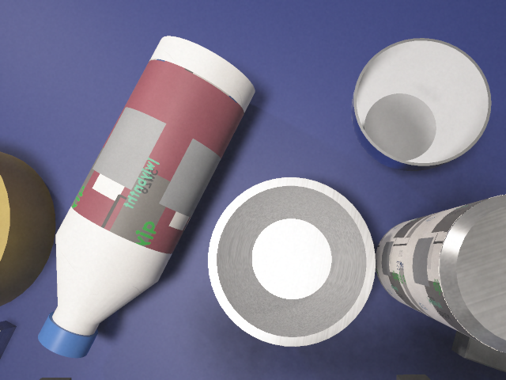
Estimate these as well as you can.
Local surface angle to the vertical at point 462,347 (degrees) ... 1
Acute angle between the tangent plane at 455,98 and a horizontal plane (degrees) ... 75
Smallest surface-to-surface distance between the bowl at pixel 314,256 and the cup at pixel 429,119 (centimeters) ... 3
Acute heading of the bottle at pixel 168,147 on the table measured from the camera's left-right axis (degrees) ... 63
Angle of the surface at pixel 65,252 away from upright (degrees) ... 55
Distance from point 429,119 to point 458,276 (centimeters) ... 16
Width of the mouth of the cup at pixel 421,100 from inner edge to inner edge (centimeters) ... 7
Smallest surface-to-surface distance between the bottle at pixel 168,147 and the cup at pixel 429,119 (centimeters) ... 6
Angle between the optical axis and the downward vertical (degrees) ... 10
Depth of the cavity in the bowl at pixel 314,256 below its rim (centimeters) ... 4
